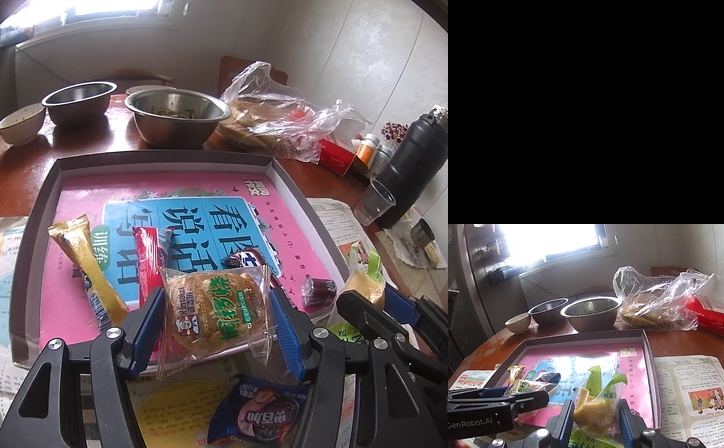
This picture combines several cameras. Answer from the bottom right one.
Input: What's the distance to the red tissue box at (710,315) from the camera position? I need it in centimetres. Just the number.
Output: 30.5
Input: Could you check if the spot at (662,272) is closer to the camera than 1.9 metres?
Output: yes
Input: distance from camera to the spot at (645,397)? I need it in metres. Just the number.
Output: 0.190
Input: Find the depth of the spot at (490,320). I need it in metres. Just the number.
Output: 0.923
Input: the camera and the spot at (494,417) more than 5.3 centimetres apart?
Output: yes
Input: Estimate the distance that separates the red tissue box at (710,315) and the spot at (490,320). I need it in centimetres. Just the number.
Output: 117.7
